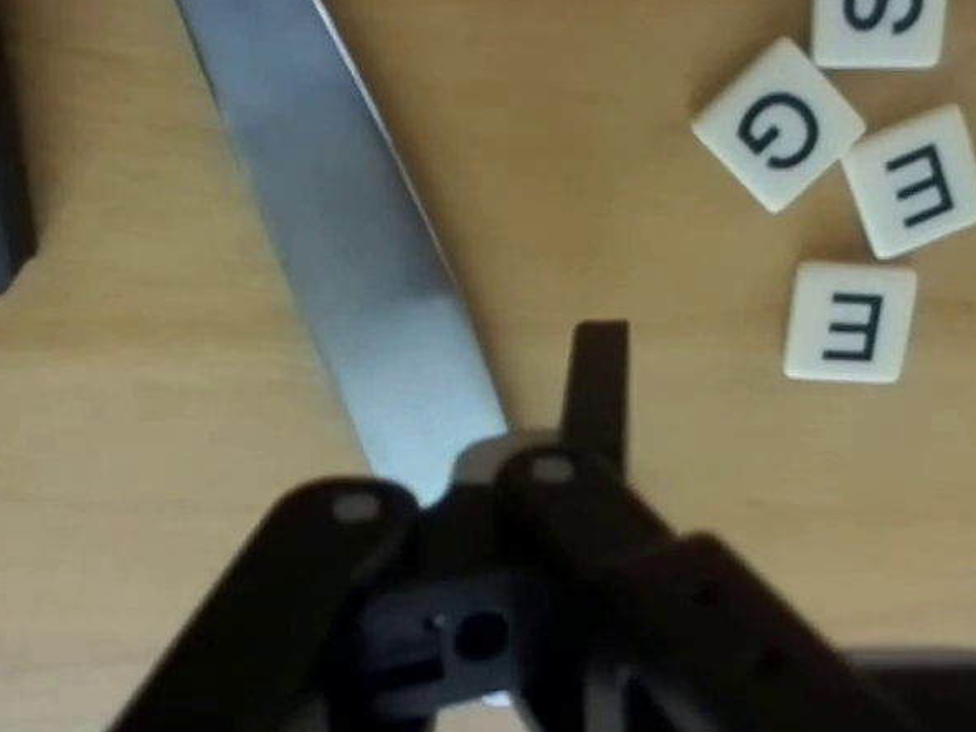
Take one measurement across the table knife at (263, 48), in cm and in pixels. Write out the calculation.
Actual size ≈ 1.8 cm
Edge pixels: (204, 75), (331, 19)
Size in the image = √((331 − 204)² + (75 − 19)²) = 139 px
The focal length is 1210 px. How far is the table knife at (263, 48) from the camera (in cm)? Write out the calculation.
Depth = focal length × actual size ÷ size in the image = 1210 × 1.8 ÷ 139 = 15.7 cm
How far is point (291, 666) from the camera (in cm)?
9.2
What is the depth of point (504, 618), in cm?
11.6
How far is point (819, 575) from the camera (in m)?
0.203
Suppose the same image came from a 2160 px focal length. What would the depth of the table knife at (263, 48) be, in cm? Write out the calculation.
Depth = focal length × actual size ÷ size in the image = 2160 × 1.8 ÷ 139 = 28.0 cm
